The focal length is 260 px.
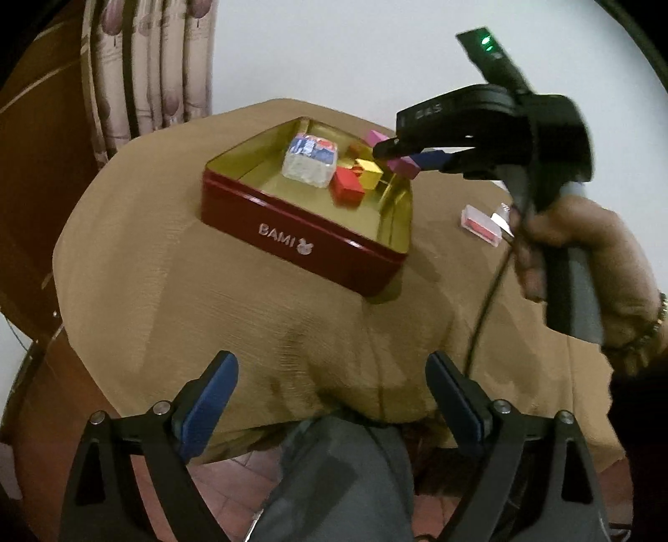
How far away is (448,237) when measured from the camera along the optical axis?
338 mm

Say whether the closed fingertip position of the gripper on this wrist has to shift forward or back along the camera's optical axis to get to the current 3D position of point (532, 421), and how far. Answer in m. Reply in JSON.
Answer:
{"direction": "back", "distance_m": 0.077}

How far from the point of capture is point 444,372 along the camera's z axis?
0.290 ft

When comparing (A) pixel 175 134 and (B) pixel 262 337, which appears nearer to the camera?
(B) pixel 262 337

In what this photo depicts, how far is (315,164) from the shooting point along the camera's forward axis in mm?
284

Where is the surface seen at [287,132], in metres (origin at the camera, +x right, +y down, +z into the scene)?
(-0.063, -0.205, 0.312)

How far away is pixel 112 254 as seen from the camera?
187 mm

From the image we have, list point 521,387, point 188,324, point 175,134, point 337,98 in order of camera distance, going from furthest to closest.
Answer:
point 337,98 → point 175,134 → point 521,387 → point 188,324

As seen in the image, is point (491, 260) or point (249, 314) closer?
point (249, 314)

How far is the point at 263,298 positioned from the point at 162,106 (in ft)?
2.735

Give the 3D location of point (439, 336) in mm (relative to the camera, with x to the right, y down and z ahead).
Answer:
(106, 57, 235)

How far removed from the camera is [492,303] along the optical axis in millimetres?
281

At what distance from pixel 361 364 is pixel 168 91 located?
2.981 feet

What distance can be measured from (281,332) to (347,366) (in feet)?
0.192

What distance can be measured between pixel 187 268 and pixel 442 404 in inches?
8.09

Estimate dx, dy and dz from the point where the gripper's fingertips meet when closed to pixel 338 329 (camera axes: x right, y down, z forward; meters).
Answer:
(0.006, 0.006, 0.075)

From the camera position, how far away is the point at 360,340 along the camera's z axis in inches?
8.28

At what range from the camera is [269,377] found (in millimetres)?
174

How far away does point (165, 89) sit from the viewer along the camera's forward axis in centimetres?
50.3

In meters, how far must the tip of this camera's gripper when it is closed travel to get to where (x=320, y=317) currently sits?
0.074

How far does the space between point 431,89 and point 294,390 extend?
2.124 feet

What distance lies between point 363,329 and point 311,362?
0.054m

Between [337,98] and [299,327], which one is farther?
[337,98]

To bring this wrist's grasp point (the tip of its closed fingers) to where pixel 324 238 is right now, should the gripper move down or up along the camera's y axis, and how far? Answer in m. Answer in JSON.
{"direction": "up", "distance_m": 0.066}

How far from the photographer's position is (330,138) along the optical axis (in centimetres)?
34.5

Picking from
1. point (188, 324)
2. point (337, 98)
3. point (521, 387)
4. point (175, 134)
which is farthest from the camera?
point (337, 98)

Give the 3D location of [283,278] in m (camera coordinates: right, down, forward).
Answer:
(-0.040, -0.001, 0.211)
